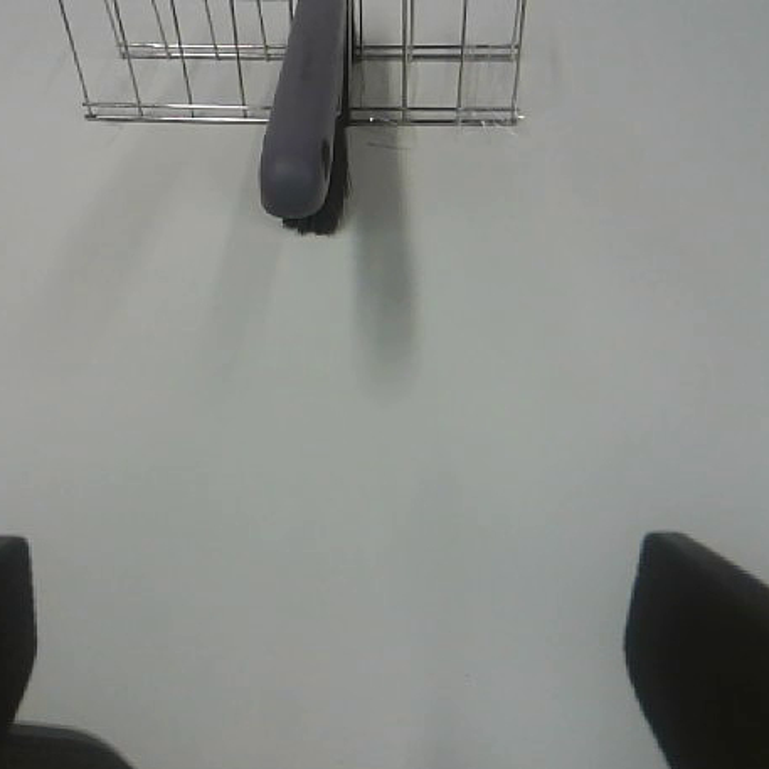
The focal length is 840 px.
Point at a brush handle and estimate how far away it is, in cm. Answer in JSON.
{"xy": [298, 143], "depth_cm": 33.8}
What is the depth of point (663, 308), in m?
0.46
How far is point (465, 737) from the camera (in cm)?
32.7
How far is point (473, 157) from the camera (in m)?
0.55
